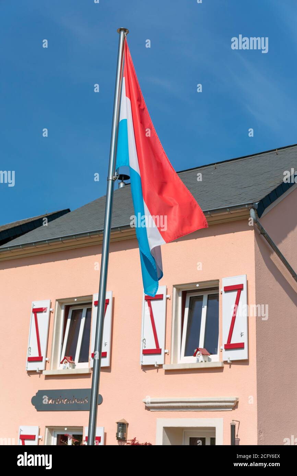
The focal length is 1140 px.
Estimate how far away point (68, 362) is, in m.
21.406
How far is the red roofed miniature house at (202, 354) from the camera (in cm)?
1848.4
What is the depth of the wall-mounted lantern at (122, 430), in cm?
1893.7
